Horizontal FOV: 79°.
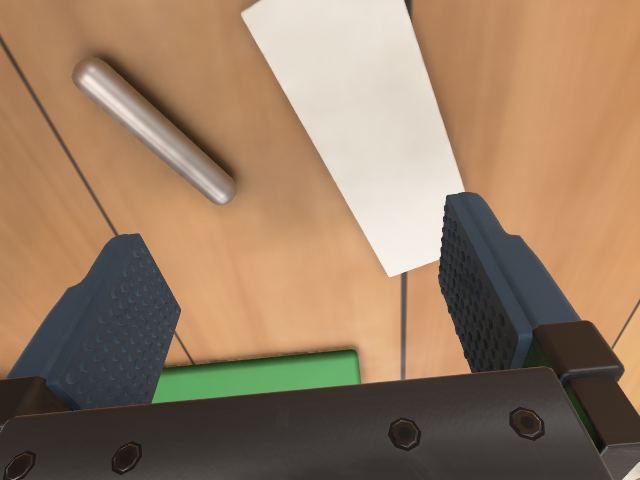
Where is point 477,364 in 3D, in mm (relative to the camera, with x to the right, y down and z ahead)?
(42, 33, 102)

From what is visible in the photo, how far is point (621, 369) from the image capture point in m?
0.07

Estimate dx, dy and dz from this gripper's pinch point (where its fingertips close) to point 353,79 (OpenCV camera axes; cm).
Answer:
(1.9, -6.5, 1.1)

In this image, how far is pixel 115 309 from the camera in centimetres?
10.4

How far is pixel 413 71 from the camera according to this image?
14.1 centimetres

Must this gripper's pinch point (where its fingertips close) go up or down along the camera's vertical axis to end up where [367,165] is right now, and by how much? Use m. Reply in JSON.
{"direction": "up", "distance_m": 0.038}

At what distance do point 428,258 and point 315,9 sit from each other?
12.6cm

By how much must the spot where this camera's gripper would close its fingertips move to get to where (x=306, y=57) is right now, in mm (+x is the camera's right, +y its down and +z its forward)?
(2, -71, 6)

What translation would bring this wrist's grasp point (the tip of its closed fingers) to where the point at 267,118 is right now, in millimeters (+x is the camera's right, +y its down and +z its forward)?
(-14, -54, 23)

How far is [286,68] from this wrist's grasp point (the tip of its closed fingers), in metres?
0.07

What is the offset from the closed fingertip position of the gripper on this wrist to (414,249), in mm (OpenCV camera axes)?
(55, -1, 64)

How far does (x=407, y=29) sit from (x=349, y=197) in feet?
0.23

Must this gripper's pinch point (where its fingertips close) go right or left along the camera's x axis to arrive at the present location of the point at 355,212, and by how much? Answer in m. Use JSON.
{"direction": "right", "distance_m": 0.024}

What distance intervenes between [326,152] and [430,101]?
0.04 meters

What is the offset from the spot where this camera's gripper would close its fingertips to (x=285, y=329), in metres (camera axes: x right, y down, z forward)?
(-0.014, 0.049, 0.107)

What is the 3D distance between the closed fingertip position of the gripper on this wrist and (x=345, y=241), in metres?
0.07

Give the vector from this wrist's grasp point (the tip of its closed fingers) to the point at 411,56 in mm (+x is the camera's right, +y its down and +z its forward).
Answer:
(40, -71, 7)

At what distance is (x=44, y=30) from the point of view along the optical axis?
13.2 cm

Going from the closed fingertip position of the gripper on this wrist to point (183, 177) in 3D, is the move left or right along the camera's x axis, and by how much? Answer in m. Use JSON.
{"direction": "left", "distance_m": 0.048}

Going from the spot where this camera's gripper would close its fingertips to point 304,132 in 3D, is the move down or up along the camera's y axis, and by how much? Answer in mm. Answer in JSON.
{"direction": "up", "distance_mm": 50}
